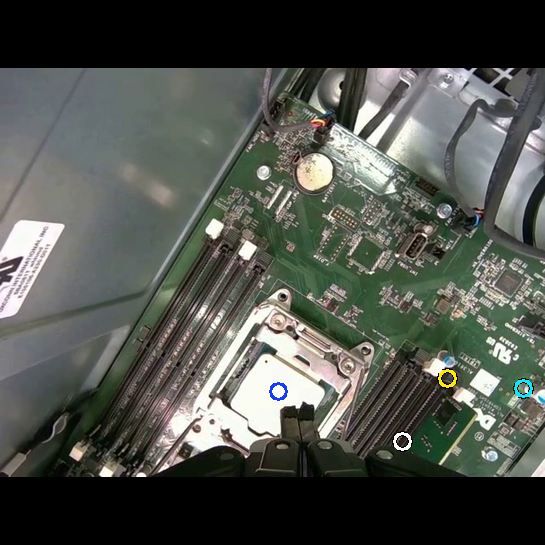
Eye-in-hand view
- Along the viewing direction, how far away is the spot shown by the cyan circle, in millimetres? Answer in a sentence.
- That's 187 mm.
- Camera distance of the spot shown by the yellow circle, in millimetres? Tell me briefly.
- Somewhere near 174 mm.
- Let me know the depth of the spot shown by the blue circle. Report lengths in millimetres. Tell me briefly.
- Looks like 186 mm.
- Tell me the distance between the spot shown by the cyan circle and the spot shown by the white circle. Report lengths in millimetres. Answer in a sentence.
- My estimate is 74 mm.
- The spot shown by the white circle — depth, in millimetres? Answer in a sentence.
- It's 189 mm away.
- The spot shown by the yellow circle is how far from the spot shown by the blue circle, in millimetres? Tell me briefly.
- Around 89 mm, point to point.
